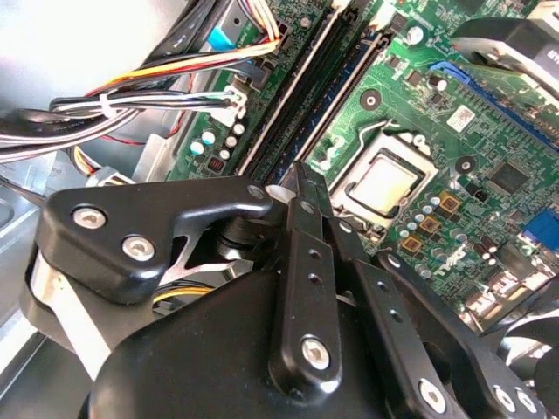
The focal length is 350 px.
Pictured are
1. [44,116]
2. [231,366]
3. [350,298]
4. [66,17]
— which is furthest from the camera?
[66,17]

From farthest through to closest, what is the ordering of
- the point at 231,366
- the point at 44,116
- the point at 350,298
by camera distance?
the point at 44,116 > the point at 350,298 > the point at 231,366

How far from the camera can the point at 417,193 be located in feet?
0.721

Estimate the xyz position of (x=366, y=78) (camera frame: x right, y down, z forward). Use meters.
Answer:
(0.049, -0.072, 0.192)

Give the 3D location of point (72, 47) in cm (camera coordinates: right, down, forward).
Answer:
(-12.0, -9.3, 20.0)

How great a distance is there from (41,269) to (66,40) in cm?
18.0

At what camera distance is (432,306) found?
0.105 meters

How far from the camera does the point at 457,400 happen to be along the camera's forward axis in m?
0.087

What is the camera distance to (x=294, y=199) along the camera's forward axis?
126 millimetres

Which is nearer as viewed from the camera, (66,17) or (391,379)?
(391,379)

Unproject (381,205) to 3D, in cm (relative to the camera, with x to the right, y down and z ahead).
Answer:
(6.6, -0.1, 22.4)

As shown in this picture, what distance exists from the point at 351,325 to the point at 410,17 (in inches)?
6.48

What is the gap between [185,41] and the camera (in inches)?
5.49

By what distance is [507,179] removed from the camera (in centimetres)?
21.6

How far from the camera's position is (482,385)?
0.082 meters

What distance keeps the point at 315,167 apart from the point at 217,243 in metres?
0.118

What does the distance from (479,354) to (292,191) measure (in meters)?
0.084

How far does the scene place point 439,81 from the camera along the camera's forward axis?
18.5 centimetres

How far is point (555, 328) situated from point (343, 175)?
0.472 feet

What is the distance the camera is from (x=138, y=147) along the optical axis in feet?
0.742

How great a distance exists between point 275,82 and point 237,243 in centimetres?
11.3

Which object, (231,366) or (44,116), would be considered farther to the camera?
(44,116)
